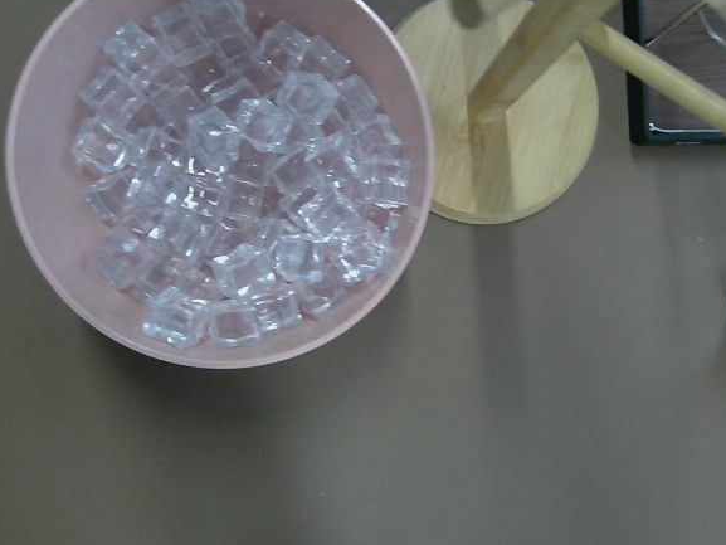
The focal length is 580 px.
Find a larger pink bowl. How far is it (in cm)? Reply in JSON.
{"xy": [62, 232], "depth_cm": 28.7}
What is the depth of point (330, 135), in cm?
31.8
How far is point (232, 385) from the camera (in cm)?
36.5
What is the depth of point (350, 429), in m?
0.369
